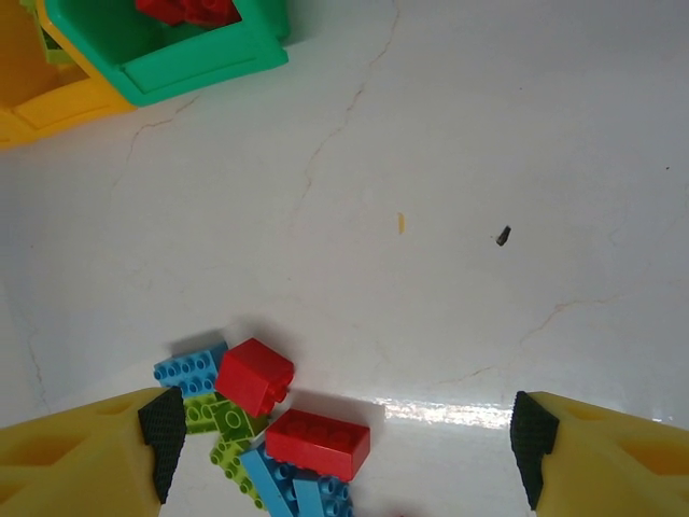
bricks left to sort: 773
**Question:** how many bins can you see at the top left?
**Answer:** two bins

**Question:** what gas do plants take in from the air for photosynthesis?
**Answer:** carbon dioxide

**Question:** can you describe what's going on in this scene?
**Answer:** a gripper with yellow fingers and dark pads is held over a scuffed white surface. there's a pile of red, blue and green toy bricks near the bottom, and a green bin and a yellow-orange bin sit in the top left corner with some bricks inside.

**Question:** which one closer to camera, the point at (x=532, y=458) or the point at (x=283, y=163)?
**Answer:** point at (x=532, y=458)

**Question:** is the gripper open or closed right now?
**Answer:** it's open, with its fingers spread wide apart.

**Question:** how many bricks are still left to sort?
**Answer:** there are 773 bricks left to sort.

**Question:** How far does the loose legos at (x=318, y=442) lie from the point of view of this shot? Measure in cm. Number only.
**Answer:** 27.0

